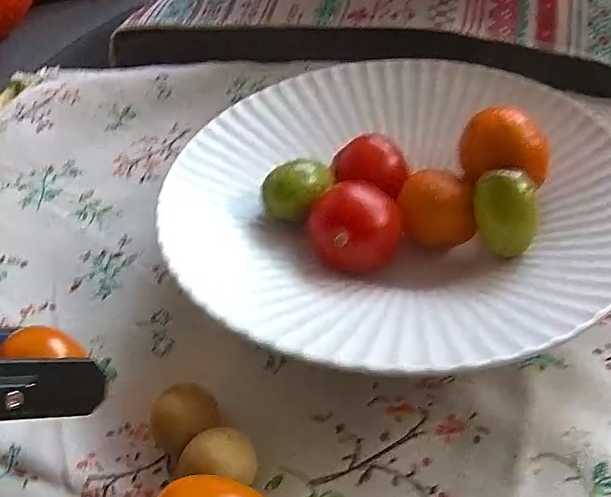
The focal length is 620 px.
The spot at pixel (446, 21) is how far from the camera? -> ~38.3 centimeters
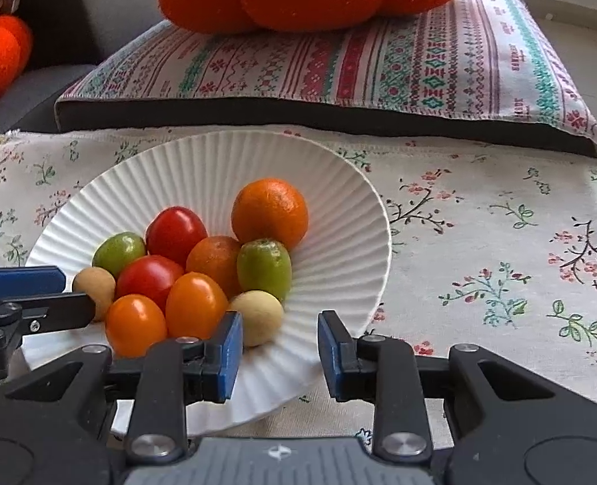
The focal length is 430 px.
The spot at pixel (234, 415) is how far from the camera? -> ~15.6 centimeters
